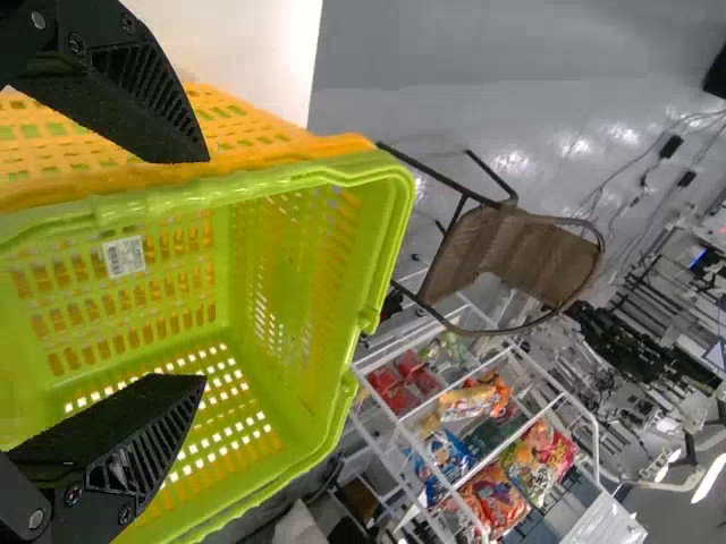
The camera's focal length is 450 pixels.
Operator: If I'm looking through this camera, how far away is the point at <503, 527>?
Robot: 1.60 m
Operator: Tell me by how much the point at <520, 192> is farther from the camera than the point at <154, 351>.
Robot: 2.06 m
Operator: Which is further into the scene, the point at <313, 308> or the point at <649, 370>?
Robot: the point at <649, 370>
Operator: Based on this photo, what's the distance between the point at <520, 192> and the point at <649, 370>?
Robot: 2.22 m
Operator: Give me the direct distance from the point at <523, 312> to the point at <313, 308>.
Robot: 3.74 m
Operator: Now find how far the point at <503, 527> is from the point at <154, 351>.
Robot: 1.58 m
Operator: what depth is the point at <588, 362> at
Robot: 3.53 m
